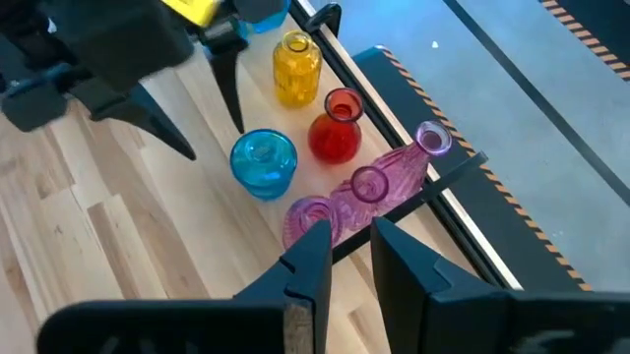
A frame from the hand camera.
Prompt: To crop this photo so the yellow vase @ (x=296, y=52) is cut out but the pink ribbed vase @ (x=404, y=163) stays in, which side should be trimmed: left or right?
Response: Left.

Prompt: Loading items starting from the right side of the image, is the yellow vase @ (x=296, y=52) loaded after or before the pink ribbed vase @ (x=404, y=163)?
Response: After.

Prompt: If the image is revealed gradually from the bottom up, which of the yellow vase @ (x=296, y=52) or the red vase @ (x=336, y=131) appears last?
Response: The yellow vase.

